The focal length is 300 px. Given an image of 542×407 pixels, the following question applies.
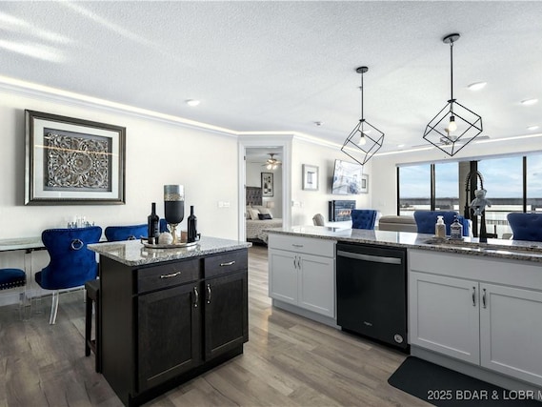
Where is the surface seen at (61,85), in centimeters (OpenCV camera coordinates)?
(-246, -138, 336)

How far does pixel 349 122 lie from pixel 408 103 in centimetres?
119

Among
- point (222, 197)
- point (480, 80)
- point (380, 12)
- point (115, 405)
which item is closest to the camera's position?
point (115, 405)

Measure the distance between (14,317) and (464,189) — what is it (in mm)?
9624

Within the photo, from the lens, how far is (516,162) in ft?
24.3

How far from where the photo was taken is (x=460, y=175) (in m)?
8.32

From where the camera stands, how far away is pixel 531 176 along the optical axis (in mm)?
7234

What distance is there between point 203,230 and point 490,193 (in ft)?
24.1

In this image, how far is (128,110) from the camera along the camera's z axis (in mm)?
4216

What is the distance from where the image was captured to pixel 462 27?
2363mm

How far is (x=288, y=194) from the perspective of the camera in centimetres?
608

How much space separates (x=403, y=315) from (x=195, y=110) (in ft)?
12.2

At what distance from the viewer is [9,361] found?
7.02ft

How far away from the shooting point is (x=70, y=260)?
9.33 ft

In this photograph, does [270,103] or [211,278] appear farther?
[270,103]

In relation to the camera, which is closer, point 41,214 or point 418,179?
point 41,214

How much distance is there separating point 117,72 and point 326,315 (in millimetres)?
3267

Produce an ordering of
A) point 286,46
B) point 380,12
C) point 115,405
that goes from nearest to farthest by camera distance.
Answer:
point 115,405
point 380,12
point 286,46

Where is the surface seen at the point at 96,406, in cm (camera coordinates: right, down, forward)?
(-103, 119, 170)

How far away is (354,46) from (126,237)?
122 inches

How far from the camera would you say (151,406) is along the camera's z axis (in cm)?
172

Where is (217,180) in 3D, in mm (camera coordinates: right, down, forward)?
(-999, -425, 5443)

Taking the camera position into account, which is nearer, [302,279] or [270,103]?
[302,279]
